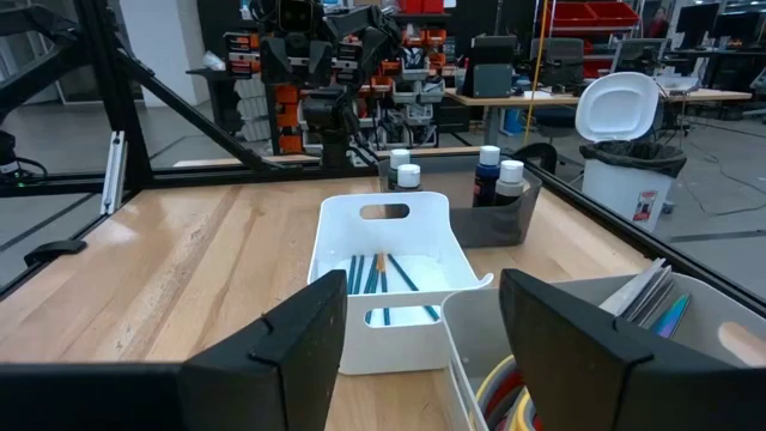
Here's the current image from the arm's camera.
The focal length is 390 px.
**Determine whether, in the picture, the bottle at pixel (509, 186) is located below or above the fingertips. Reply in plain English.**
In the picture, the bottle at pixel (509, 186) is above the fingertips.

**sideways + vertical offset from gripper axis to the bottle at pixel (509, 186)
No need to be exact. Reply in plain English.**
It's 6 in to the right and 3 in down in the gripper's frame.

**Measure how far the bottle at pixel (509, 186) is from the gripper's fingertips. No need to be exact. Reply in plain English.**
Roughly 15 in.

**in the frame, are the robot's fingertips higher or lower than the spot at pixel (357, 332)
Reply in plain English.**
The robot's fingertips are higher in the frame.

